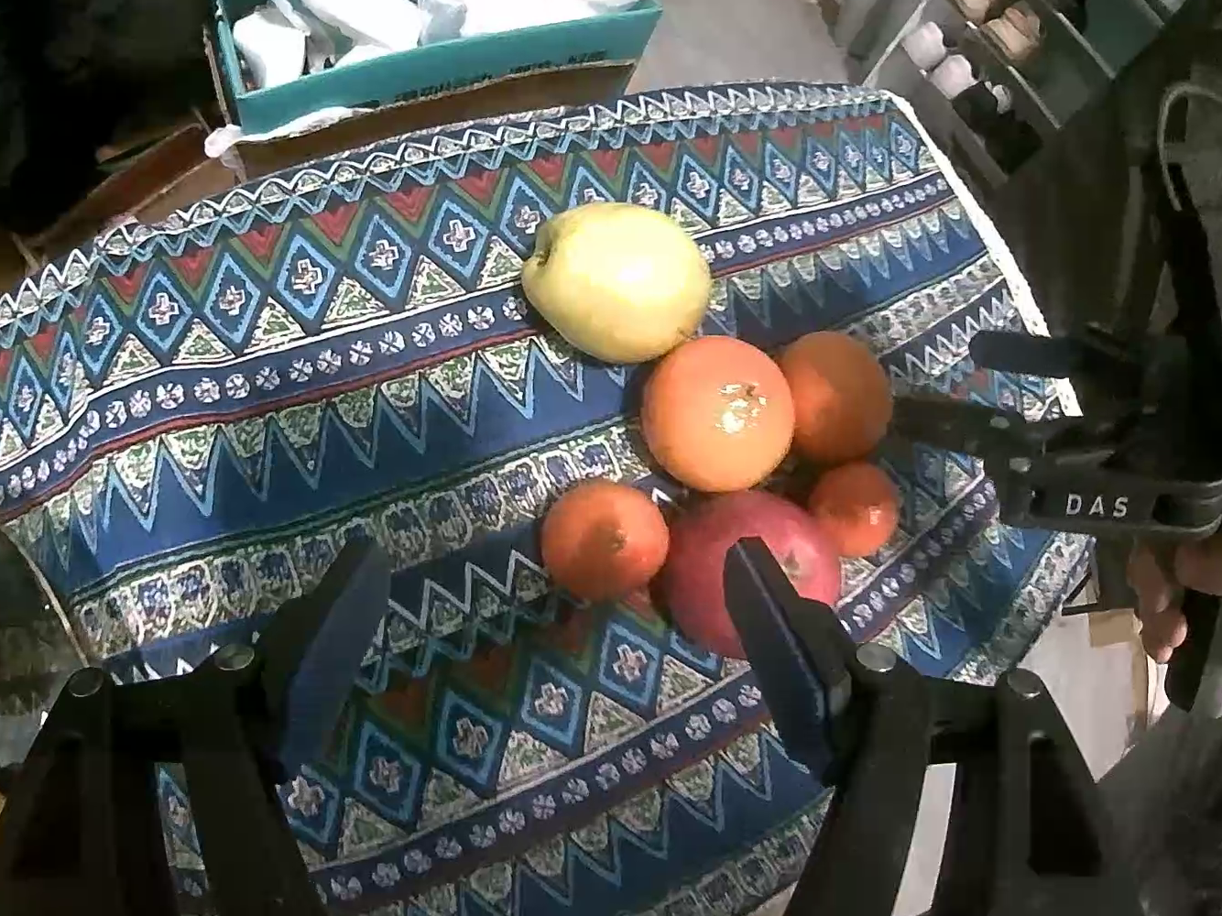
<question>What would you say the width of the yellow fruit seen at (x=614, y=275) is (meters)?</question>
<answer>Roughly 0.077 meters</answer>
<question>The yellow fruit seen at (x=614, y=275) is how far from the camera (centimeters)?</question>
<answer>Roughly 21.3 centimeters</answer>
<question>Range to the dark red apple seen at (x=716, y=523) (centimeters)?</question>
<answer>Roughly 20.1 centimeters</answer>
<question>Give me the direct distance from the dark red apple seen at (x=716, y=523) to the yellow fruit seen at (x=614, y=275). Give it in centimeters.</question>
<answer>Roughly 10.2 centimeters</answer>
